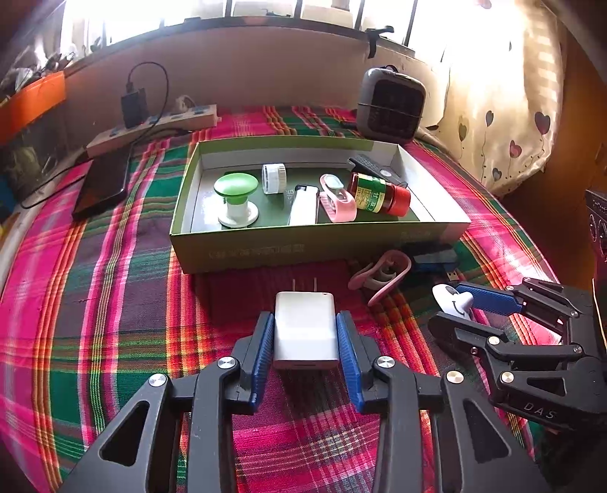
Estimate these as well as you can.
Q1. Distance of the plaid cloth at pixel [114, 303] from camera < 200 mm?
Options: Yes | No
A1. Yes

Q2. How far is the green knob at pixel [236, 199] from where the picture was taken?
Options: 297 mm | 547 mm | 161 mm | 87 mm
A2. 161 mm

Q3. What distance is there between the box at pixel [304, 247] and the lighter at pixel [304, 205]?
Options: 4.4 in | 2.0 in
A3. 2.0 in

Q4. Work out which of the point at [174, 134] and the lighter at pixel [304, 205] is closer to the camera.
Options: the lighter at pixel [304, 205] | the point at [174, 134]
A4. the lighter at pixel [304, 205]

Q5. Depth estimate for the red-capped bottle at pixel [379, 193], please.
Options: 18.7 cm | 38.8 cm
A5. 18.7 cm

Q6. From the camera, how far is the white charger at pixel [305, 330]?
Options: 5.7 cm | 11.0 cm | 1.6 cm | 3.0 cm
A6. 11.0 cm

